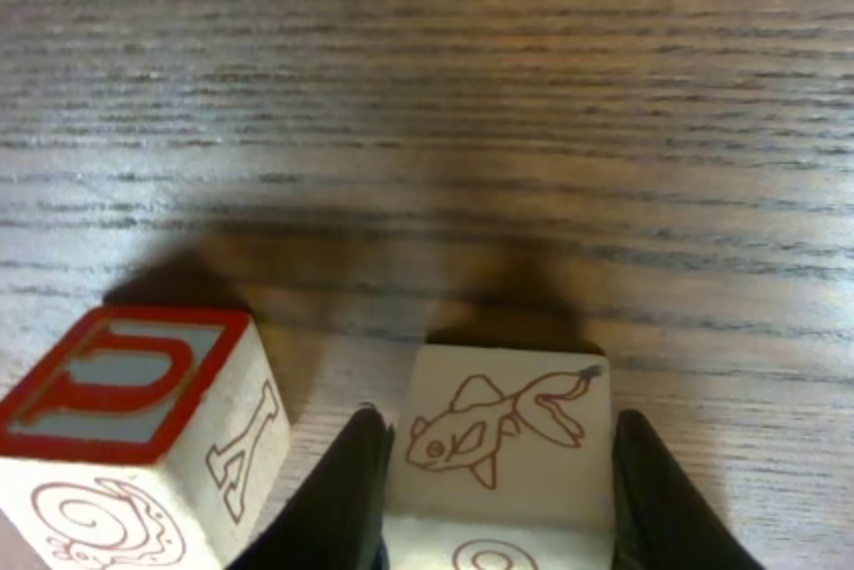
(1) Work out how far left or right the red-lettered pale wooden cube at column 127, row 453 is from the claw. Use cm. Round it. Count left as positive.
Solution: 5
